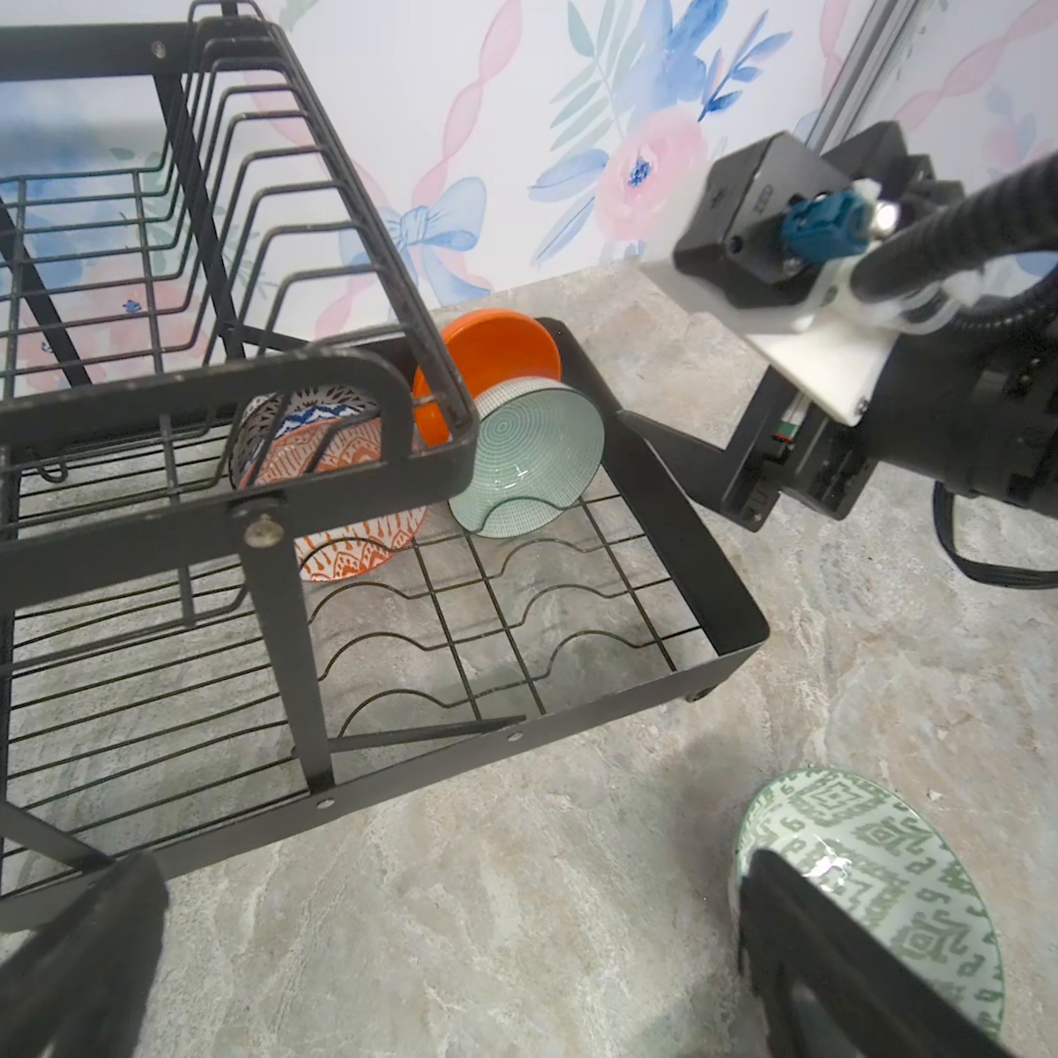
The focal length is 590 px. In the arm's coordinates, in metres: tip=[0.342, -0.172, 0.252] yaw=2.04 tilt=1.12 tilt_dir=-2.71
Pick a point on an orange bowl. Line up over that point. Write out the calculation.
Orange bowl: pixel (498, 343)
Where the gripper would land: (411, 980)
Error right in the picture ≈ 0.048 m
Error up in the picture ≈ 0.334 m
Picture right, in the arm's axes = (cos(yaw), sin(yaw)) = (cos(2.04), sin(2.04)) = (-0.452, 0.892)
Picture up, in the arm's axes = (-sin(yaw), cos(yaw)) = (-0.892, -0.452)
Move = error right × picture right + error up × picture up = 0.048 × (-0.452, 0.892) + 0.334 × (-0.892, -0.452) = (-0.320, -0.108) m
Target = tip + move = (0.342, -0.172) + (-0.320, -0.108) = (0.022, -0.280) m
Length of the move = √((-0.320)² + (-0.108)²) = 0.338 m
Lined up already (within 0.02 m)? 0.338 ≥ 0.02, so no
